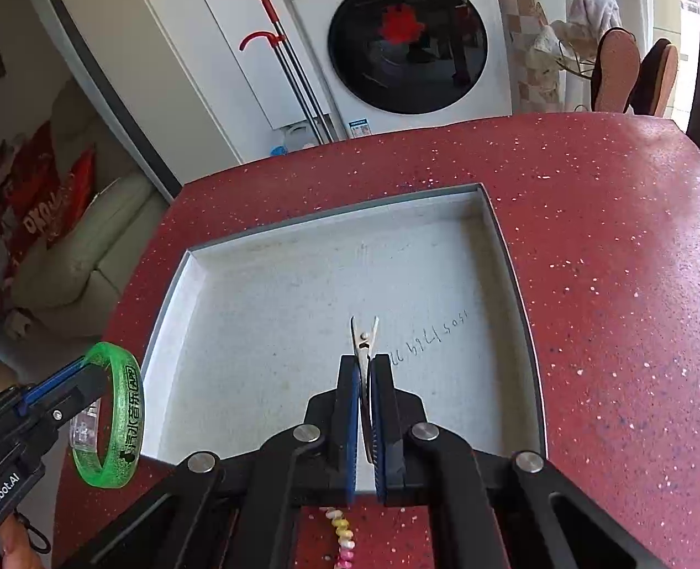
Q1. What margin of depth does the point at <382, 66> have over the point at <247, 304>, in millimeters? No need to be exact.
A1. Around 616mm

Q2. Need the closer of the point at <97, 183> and the point at <216, 327> to the camera.
A2. The point at <216, 327>

Q3. Tell me how far into the scene the point at <562, 94> sits, measured from the camera. Answer in millimeters. No need to be exact.
A3. Around 839mm

Q4. How far from the camera would you say the point at <647, 283> is, in millimeters? No need to be exact.
A4. Around 179mm

Q5. distance from camera to the point at <610, 370>, in millimeters? No need to be exact.
A5. Around 161mm

Q6. how far away is the point at <647, 283> from the point at <247, 304>
Answer in millimeters. No need to be exact.
A6. Around 329mm

